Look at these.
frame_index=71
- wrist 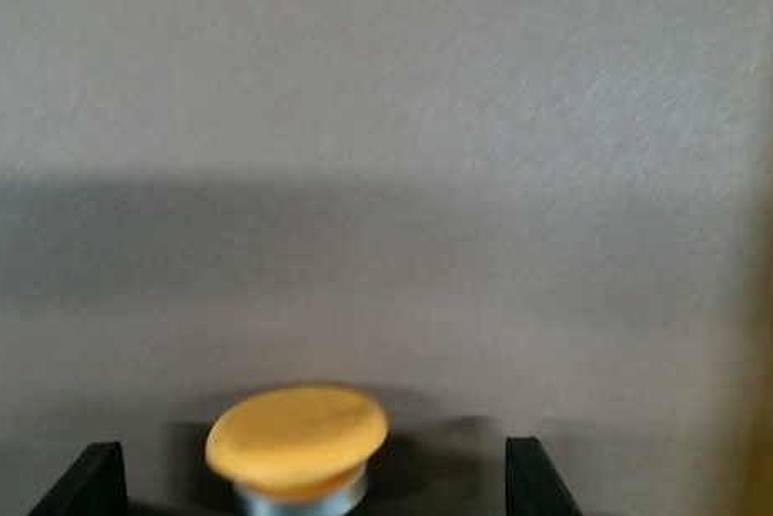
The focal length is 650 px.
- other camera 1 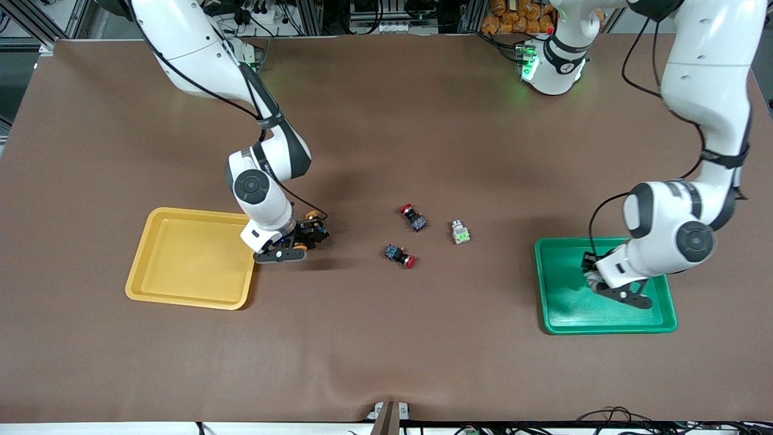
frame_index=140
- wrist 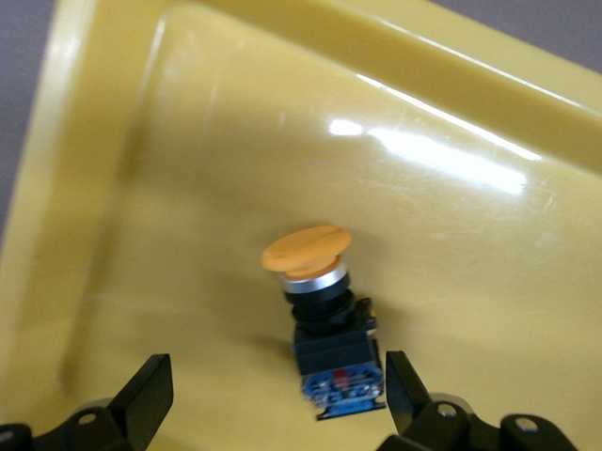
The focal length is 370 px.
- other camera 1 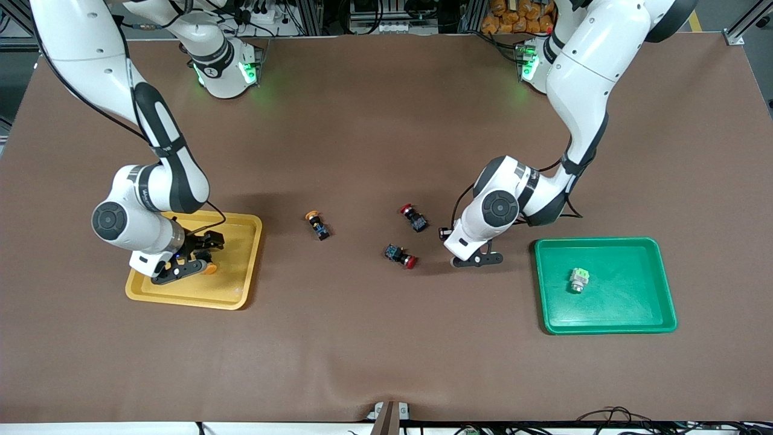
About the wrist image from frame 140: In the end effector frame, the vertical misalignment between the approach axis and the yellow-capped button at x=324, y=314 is 2.5 cm up.
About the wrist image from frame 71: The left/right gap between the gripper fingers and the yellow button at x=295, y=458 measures 0.2 cm to the left.
